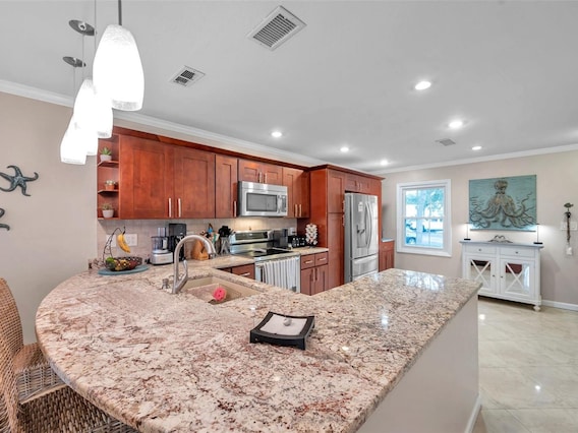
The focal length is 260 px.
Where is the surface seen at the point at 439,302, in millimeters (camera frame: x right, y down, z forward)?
(771, 442, 1297)

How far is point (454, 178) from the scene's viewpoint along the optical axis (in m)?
4.82

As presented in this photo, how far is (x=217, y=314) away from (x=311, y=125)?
253 centimetres

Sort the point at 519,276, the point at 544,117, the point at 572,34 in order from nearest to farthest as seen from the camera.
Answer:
the point at 572,34 < the point at 544,117 < the point at 519,276

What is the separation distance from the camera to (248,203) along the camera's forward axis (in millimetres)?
3388

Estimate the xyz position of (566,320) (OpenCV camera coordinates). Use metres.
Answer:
(3.73, 1.40, 3.37)

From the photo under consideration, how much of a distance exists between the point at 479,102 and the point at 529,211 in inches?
112

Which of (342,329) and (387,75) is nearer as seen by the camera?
(342,329)

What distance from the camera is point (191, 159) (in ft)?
9.59

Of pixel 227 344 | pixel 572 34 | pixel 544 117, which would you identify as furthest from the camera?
pixel 544 117

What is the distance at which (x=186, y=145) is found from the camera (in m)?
2.87

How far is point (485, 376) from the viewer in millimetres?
2251

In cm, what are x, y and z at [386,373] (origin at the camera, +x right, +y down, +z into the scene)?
(27, 44, 71)

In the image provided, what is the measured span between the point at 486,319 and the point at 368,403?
157 inches

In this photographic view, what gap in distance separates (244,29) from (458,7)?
3.89ft

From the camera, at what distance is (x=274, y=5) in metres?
1.36

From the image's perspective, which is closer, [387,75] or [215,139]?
[387,75]

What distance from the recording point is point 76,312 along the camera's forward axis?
122 cm

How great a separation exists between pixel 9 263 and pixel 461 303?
331 cm

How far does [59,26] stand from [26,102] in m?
1.12

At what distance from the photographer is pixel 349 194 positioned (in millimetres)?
4179

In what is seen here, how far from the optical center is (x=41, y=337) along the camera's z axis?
37.6 inches

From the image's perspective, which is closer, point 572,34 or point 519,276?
point 572,34
